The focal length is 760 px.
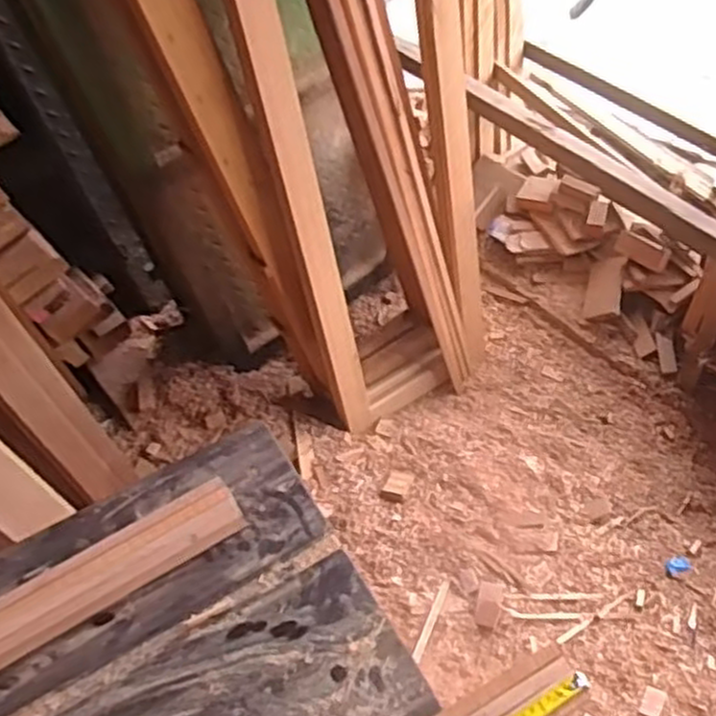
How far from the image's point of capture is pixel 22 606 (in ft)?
2.859

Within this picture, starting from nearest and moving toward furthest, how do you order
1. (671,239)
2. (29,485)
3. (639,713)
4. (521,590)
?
(639,713) < (521,590) < (29,485) < (671,239)

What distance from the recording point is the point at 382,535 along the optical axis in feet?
5.357

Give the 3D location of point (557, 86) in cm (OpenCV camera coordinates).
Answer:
(53.4, -71.8, 199.3)

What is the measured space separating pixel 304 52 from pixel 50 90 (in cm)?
49.8

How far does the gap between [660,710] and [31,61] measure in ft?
5.607

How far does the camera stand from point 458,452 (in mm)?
1773

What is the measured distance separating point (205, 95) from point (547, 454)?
1019mm

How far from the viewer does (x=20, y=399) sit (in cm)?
153.4

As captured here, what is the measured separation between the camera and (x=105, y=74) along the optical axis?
1.468 metres

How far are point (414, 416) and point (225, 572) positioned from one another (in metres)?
1.059

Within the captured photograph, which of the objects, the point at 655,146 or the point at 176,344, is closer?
the point at 655,146

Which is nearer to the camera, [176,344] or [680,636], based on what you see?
[680,636]

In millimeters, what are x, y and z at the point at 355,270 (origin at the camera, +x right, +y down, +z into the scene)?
(6, -234, 2100)

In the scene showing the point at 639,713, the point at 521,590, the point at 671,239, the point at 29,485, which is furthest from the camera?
the point at 671,239

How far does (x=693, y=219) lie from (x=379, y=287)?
93.0cm

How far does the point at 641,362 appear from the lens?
185.6cm

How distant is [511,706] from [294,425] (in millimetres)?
1190

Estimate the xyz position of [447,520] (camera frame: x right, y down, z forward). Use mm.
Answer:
(199, 353, 1623)

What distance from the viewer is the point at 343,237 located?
6.681 ft

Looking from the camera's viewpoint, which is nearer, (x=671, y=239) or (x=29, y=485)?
(x=29, y=485)

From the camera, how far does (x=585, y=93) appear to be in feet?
6.467

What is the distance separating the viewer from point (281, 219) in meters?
1.492
